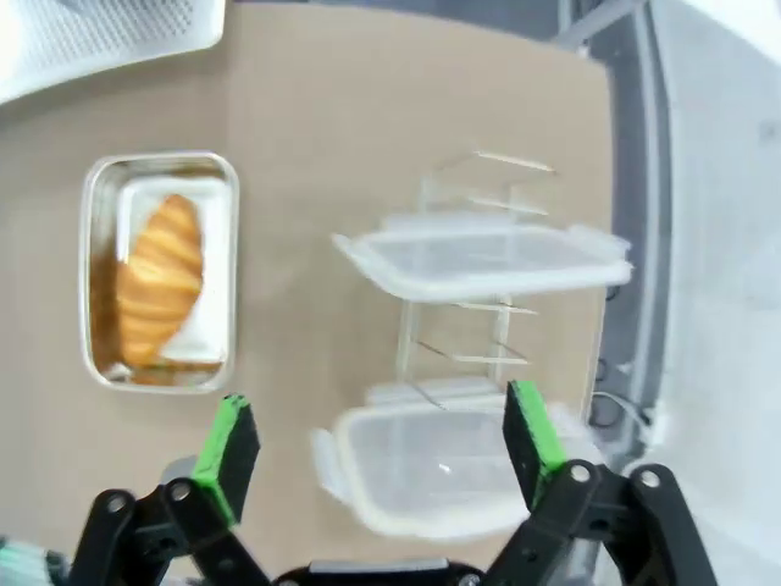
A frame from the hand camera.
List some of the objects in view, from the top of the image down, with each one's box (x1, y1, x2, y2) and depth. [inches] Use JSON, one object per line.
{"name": "white wire rack", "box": [395, 150, 558, 383], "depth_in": 15.8}
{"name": "metal rectangular tray", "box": [79, 151, 239, 394], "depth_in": 13.2}
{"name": "croissant", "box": [116, 194, 203, 367], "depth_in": 12.3}
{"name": "clear plastic lid", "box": [312, 393, 602, 541], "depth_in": 12.3}

